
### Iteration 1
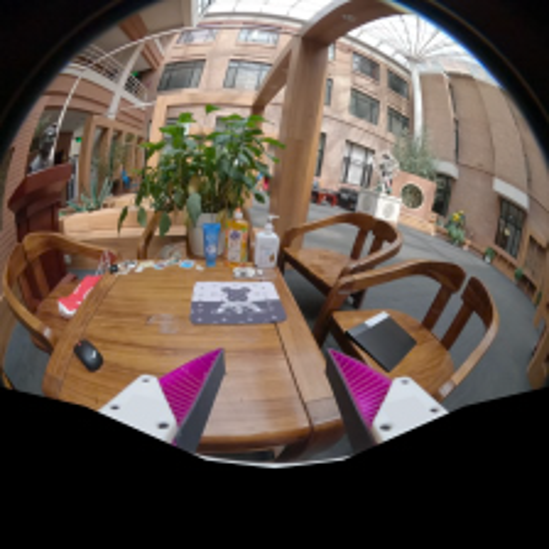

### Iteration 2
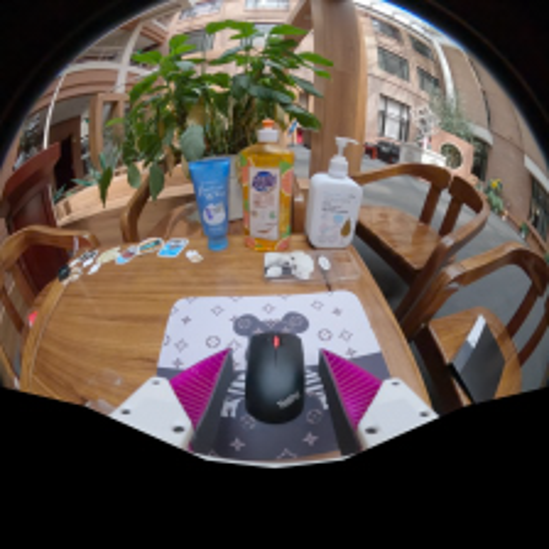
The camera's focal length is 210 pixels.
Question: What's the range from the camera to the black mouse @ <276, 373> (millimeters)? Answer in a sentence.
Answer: The camera sees the black mouse @ <276, 373> at a depth of 174 mm.

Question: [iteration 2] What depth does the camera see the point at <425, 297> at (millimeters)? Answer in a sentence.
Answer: The range from the camera to the point at <425, 297> is 444 mm.

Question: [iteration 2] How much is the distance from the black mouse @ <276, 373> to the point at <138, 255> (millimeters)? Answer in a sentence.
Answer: distance from the black mouse @ <276, 373> to the point at <138, 255> is roughly 351 mm

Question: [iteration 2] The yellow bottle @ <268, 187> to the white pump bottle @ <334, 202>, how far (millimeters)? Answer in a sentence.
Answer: Taking depth into account, the yellow bottle @ <268, 187> and the white pump bottle @ <334, 202> are 110 mm apart.

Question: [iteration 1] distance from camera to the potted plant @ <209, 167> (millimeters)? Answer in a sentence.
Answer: The potted plant @ <209, 167> lies at roughly 1064 mm from the camera.

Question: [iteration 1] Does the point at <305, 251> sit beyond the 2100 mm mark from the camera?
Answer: No

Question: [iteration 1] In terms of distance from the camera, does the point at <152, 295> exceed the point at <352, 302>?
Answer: No

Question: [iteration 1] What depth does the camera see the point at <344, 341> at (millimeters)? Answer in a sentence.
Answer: The estimated depth of the point at <344, 341> from the camera is 775 mm.

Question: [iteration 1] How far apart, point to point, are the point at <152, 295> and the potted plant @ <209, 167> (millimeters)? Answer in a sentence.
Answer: The 3D distance between the point at <152, 295> and the potted plant @ <209, 167> comes to 829 mm.

